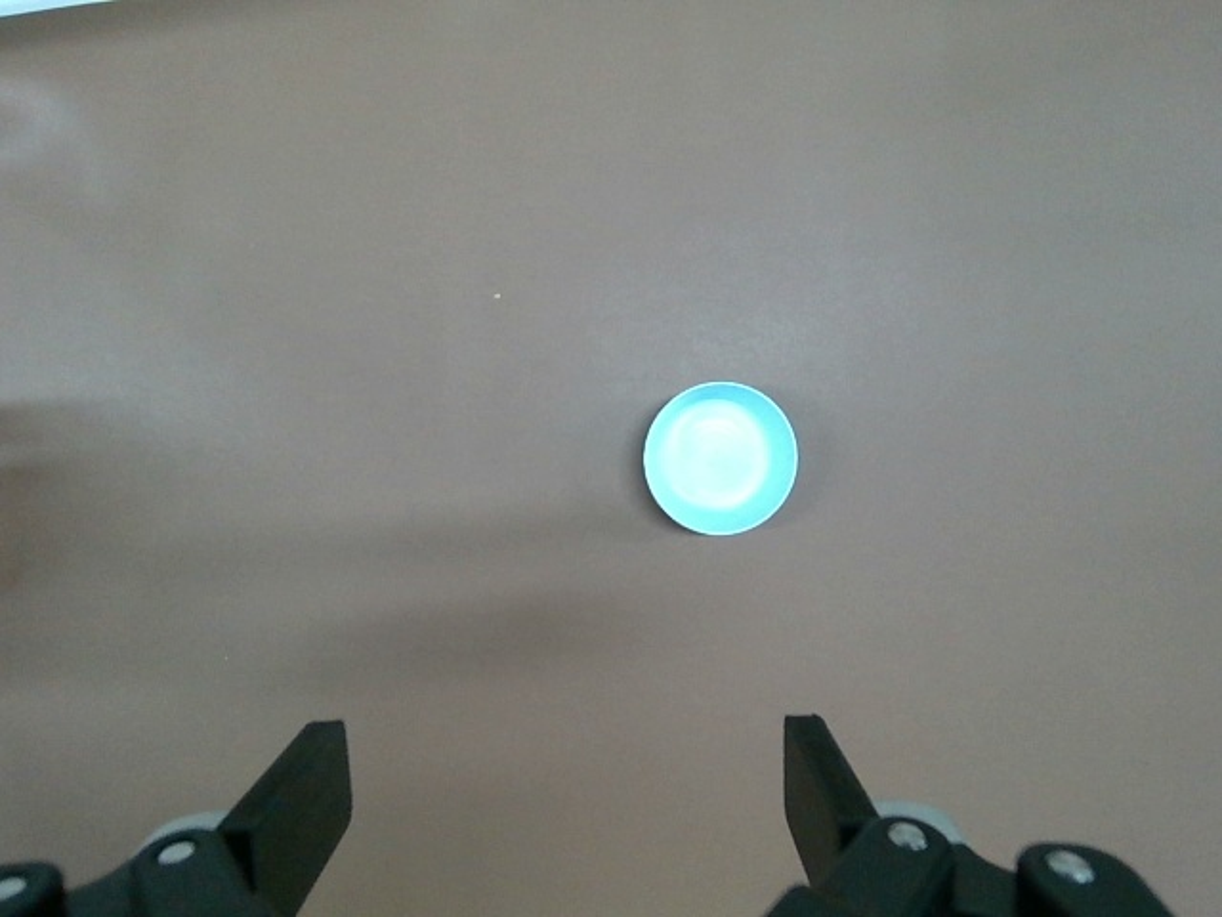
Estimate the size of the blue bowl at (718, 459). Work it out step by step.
Real size ≈ 12.7 cm
Edges: (642, 459), (799, 459)
Size in the image = 799 - 642 = 157 px
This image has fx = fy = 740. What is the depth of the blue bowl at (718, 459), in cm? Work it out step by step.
Depth = focal length * real size / size in the image = 740 * 12.7 / 157 = 59.9 cm
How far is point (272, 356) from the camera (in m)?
0.63
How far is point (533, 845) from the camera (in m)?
0.65
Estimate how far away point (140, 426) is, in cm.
63.4
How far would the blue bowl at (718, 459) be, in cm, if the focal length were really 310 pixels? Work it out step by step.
Depth = focal length * real size / size in the image = 310 * 12.7 / 157 = 25.1 cm
